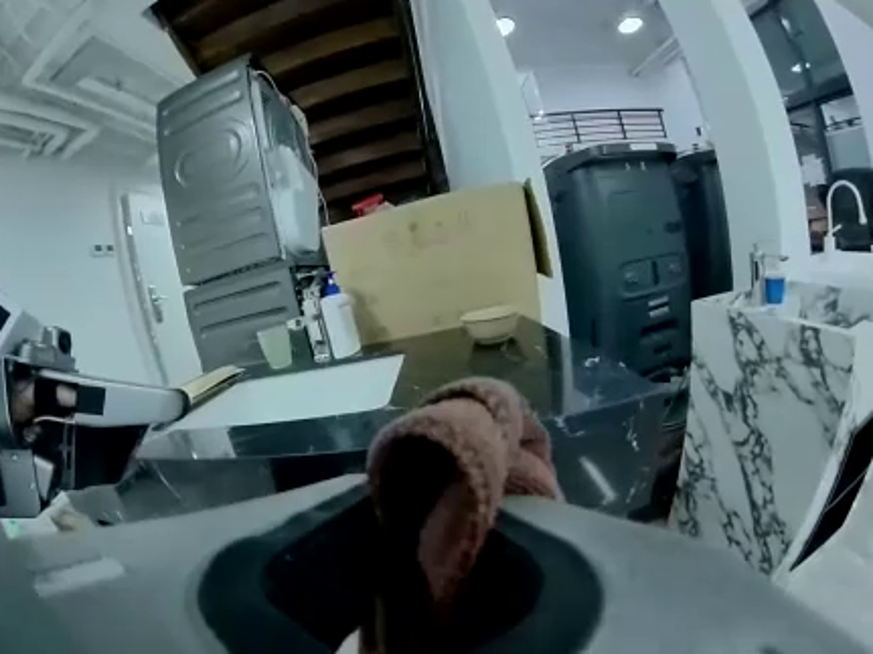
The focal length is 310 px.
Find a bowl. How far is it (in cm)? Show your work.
Pixel: (491, 324)
Opposite edges: (464, 325), (515, 325)
Span in pixels = 515 − 464 = 51 px
Actual span ≈ 9.2 cm
Depth = focal length × actual span ÷ span in pixels = 310 × 9.2 ÷ 51 = 55.9 cm
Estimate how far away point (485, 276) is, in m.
0.754
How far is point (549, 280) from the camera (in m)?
0.892
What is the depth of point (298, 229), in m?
1.068
